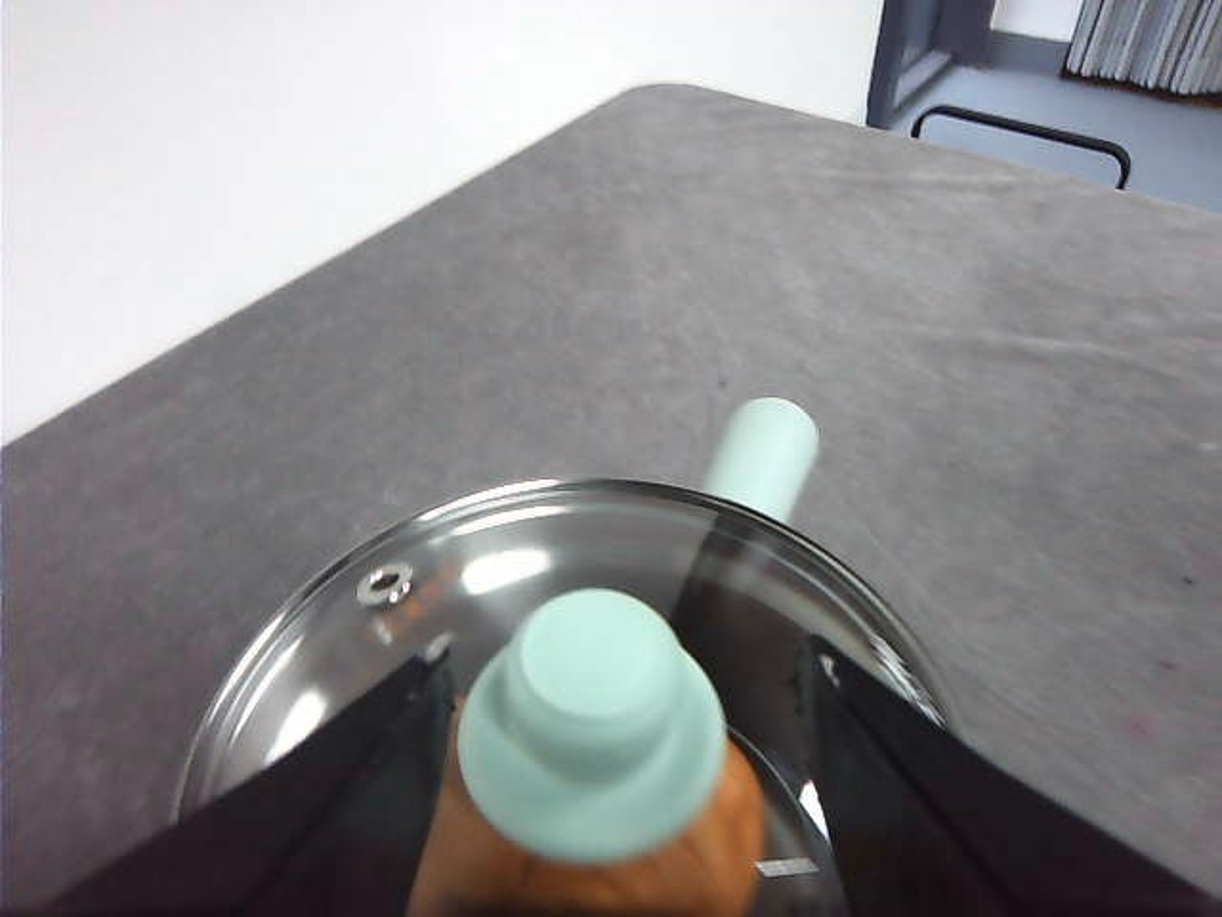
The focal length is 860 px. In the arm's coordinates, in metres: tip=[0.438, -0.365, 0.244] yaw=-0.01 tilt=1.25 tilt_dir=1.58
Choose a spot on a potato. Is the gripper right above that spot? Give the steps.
Potato: pixel (737, 831)
Spot straight below the gripper: (648, 829)
Gap right in the picture ≈ 0.018 m
Gap up in the picture ≈ 0.019 m
Picture right, in the arm's axes = (cos(yaw), sin(yaw)) = (cos(-0.01), sin(-0.01)) = (1.000, -0.010)
Picture up, in the arm's axes = (-sin(yaw), cos(yaw)) = (0.010, 1.000)
Move = gap right × picture right + gap up × picture up = 0.018 × (1.000, -0.010) + 0.019 × (0.010, 1.000) = (0.018, 0.019) m
Target = tip + move = (0.438, -0.365) + (0.018, 0.019) = (0.456, -0.346) m
Length of the move = √(0.018² + 0.019²) = 0.026 m
Lined up (within 0.02 m)? 0.026 ≥ 0.02, so no
